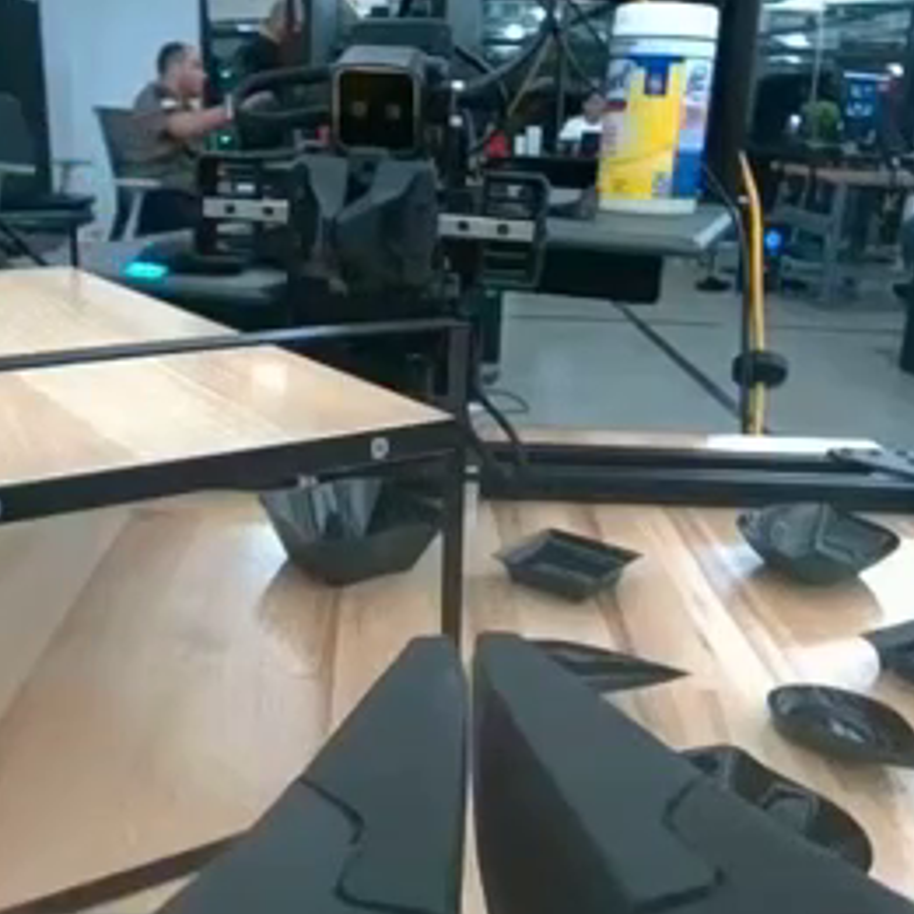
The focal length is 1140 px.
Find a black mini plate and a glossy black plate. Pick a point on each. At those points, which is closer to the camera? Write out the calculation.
Black mini plate: at (835, 723), depth ~ 47.0 cm
Glossy black plate: at (562, 565), depth ~ 63.3 cm
Depths: 47.0 < 63.3
Closer to the camera: black mini plate
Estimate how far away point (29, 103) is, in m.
5.456
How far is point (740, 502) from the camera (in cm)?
77.0
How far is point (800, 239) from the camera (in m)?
6.080
